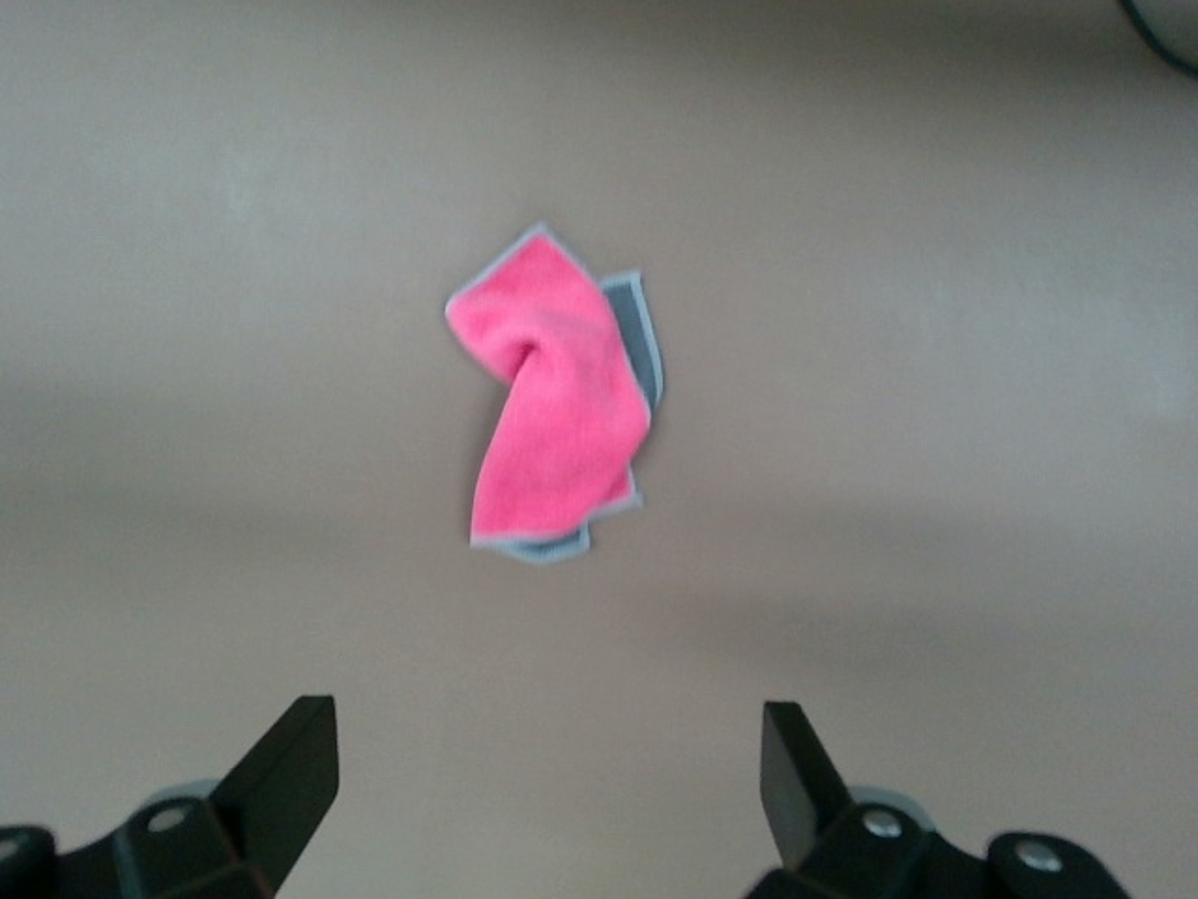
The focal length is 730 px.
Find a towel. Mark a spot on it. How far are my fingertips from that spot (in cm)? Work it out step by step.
Where the fingertips would meet: pixel (556, 716), depth ≈ 16.4 cm
Towel: pixel (564, 338), depth ≈ 47.7 cm
Forward = object depth - fingertip depth = 47.7 - 16.4 = 31.3 cm
Right of the fingertips ≈ -1.5 cm
Down from the fingertips ≈ -13.5 cm
Total distance = √(forward² + right² + down²) = √(31.3² + (-1.5)² + (-13.5)²) = 34.1 cm
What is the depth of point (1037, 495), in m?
0.527
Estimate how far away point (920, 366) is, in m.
0.512
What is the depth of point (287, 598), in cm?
54.0
